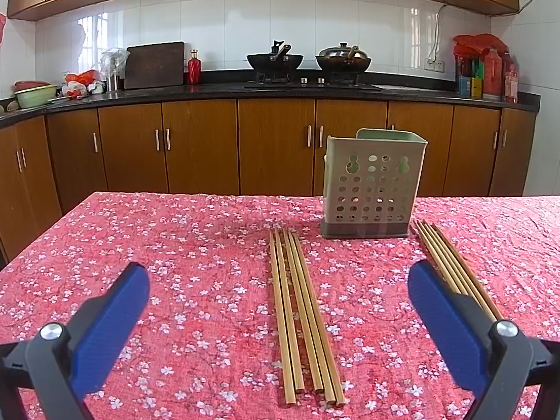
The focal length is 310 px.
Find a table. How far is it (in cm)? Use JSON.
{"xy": [191, 254], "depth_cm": 37.9}
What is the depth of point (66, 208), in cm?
158.2
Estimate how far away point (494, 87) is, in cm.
165.1
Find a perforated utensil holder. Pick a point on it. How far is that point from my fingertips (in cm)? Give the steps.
Where the fingertips would meet: pixel (279, 260), depth ≈ 13.1 cm
Perforated utensil holder: pixel (371, 185), depth ≈ 39.6 cm
Forward = object depth - fingertip depth = 39.6 - 13.1 = 26.5 cm
Right of the fingertips ≈ 11.9 cm
Down from the fingertips ≈ -2.6 cm
Distance = √(forward² + right² + down²) = √(26.5² + 11.9² + (-2.6)²) = 29.2 cm
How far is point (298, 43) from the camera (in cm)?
189.3
